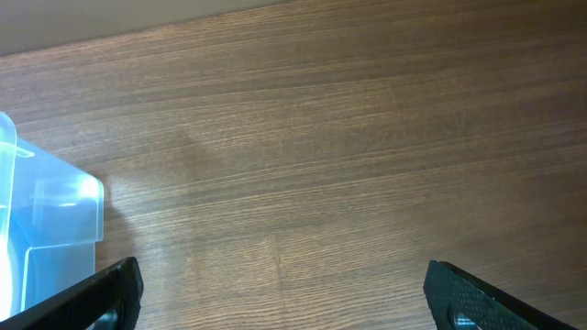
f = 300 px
Operator: how about the surface at (334, 48), is it farther than 0.2 metres from the camera
[A] No
[B] Yes
Robot: B
Operator: Find the depth of the surface at (343, 251).
[A] 0.16 metres
[B] 0.08 metres
[C] 0.31 metres
[D] 0.60 metres
Robot: C
Operator: Distance between the surface at (343, 251) and the surface at (291, 47) please
[A] 0.25 metres
[B] 0.65 metres
[C] 0.41 metres
[D] 1.03 metres
Robot: A
